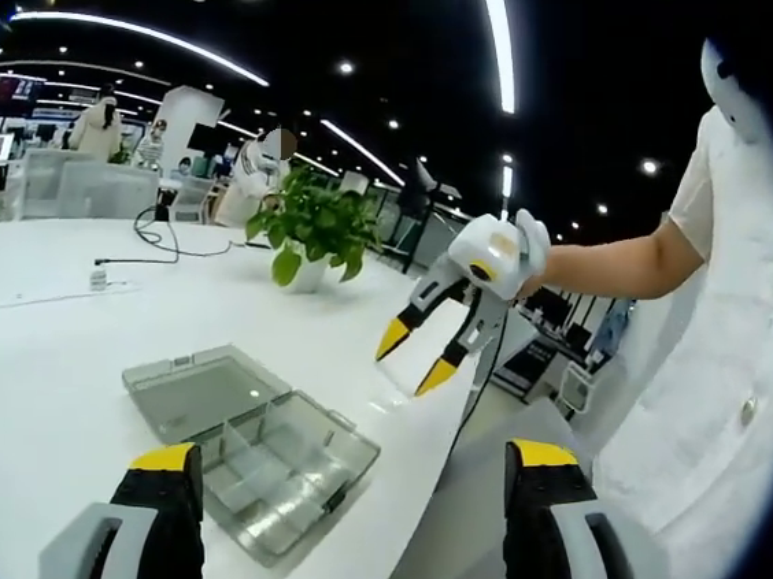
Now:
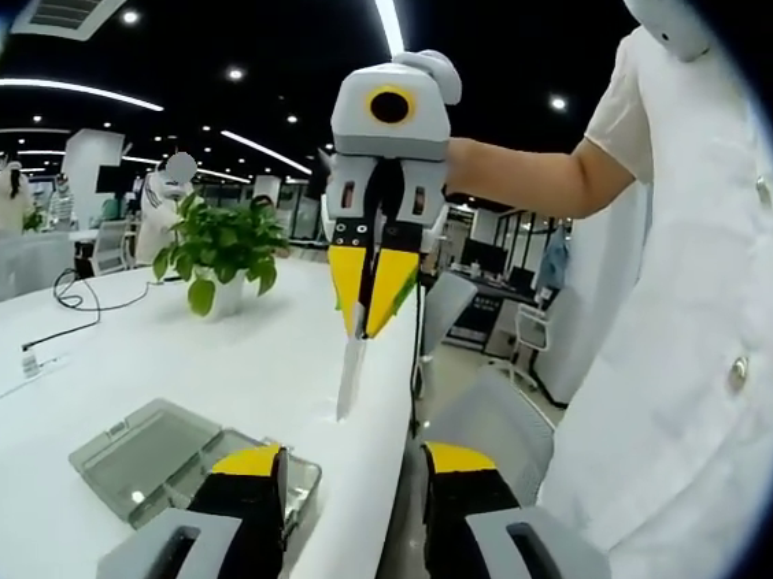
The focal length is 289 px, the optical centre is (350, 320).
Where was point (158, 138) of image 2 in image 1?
[257, 112]
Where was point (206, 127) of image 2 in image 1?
[307, 112]
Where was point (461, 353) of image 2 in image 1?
[502, 395]
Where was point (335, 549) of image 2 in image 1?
[370, 529]
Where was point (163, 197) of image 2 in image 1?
[257, 168]
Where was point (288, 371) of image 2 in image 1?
[356, 358]
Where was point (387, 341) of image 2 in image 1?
hidden
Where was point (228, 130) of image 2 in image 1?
[328, 120]
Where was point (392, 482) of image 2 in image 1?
[434, 482]
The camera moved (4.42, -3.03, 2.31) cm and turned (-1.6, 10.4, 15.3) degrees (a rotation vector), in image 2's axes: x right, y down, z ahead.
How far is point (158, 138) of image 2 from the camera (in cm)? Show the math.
In image 1: (257, 112)
Lens distortion: too large to triangulate
Estimated depth ≈ 391.2 cm
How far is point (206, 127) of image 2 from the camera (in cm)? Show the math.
In image 1: (307, 112)
Lens distortion: too large to triangulate
Estimated depth ≈ 382.5 cm
